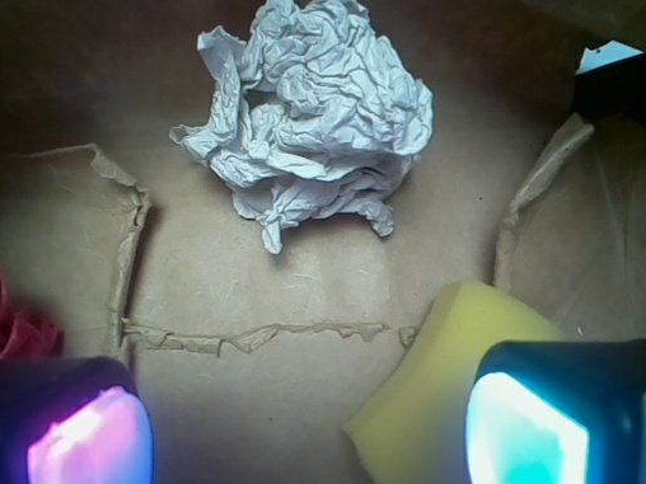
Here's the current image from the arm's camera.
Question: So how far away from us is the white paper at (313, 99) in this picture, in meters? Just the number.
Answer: 0.092

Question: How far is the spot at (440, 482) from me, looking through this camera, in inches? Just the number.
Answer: 3.5

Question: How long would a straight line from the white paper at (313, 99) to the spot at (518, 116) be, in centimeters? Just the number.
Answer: 8.6

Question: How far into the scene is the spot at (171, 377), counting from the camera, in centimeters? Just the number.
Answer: 11.5

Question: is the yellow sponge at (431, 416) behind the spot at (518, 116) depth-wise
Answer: No

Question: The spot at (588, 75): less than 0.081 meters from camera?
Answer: No

